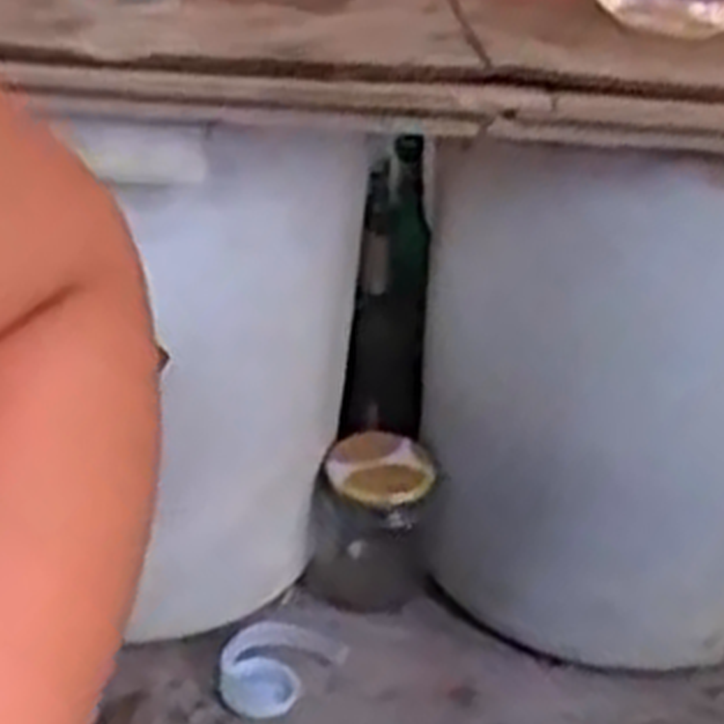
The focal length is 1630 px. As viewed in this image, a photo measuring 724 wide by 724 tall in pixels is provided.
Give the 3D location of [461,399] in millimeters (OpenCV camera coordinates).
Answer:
(77, 29, 1250)

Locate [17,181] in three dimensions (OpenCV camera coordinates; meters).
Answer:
(-0.070, -0.037, 0.341)

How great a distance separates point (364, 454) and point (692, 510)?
0.846 ft

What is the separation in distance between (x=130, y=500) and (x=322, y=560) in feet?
3.190

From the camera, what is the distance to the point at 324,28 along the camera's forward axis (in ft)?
3.238

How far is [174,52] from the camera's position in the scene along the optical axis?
999mm

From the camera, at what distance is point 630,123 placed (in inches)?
37.44

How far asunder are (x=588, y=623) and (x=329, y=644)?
7.91 inches

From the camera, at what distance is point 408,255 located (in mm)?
1467

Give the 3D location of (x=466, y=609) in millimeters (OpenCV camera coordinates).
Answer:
(84, 198, 1299)

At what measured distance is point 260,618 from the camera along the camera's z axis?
1.245 meters

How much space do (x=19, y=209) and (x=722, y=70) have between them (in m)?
0.718

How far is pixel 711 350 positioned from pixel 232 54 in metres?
0.404

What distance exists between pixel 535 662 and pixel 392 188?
0.445 m

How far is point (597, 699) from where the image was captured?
1.240 m

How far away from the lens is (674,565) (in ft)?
4.080

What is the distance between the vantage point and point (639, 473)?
1206mm

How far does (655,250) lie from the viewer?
1079 millimetres
